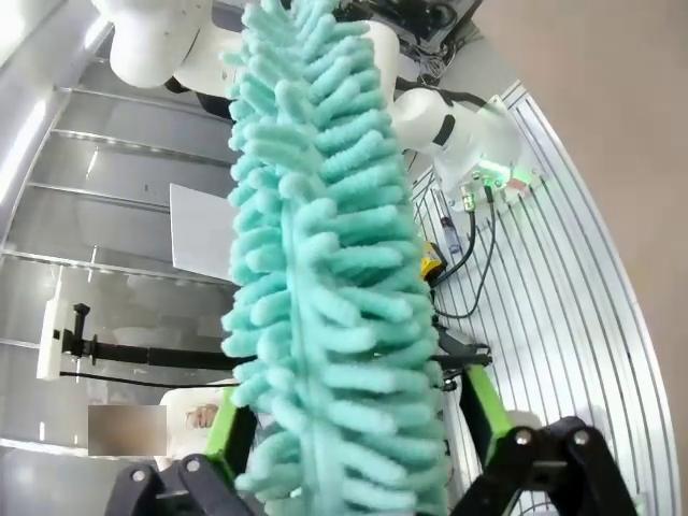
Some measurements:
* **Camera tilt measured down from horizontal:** 31°
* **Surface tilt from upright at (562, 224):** 90°
